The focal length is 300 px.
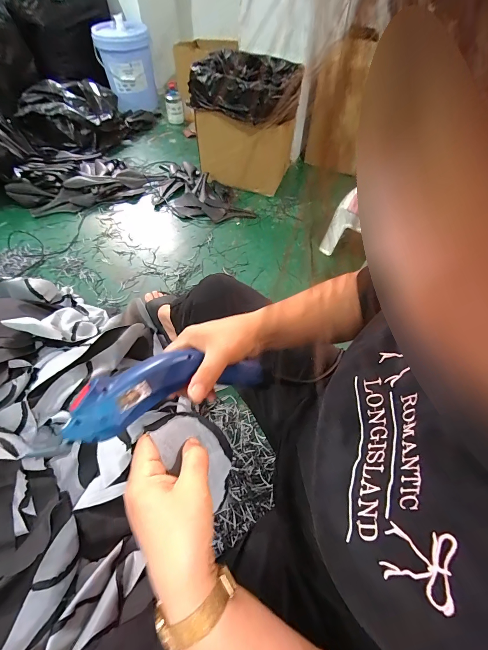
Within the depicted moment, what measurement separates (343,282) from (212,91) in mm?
1045

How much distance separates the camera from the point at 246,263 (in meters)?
1.120

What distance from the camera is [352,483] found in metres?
0.233

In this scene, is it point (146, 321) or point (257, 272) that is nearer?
point (146, 321)

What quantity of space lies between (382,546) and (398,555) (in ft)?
0.037

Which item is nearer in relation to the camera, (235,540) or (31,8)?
(235,540)

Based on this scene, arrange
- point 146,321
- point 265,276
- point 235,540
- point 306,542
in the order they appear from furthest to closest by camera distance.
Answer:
point 265,276
point 146,321
point 235,540
point 306,542

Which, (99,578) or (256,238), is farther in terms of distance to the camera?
(256,238)

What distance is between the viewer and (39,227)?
3.917 feet

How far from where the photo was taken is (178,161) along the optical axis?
4.885 feet

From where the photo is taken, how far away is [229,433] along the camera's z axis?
2.561 ft

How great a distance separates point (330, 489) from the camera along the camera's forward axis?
0.248 meters

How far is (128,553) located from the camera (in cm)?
58.2

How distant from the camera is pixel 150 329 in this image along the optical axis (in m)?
0.928

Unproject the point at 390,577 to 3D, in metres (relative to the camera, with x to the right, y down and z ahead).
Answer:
(0.088, 0.152, 0.181)

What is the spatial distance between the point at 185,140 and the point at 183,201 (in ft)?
1.771

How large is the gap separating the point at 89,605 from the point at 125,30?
7.159 feet

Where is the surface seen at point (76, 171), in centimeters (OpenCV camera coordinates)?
(-70.8, -65.0, 125.9)

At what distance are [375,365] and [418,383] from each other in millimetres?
37

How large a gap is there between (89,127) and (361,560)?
71.93 inches

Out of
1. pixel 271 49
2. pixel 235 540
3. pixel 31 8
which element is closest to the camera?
pixel 235 540

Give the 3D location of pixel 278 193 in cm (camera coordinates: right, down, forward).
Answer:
(15.4, -59.8, 135.7)

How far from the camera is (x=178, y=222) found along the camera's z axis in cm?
122.3
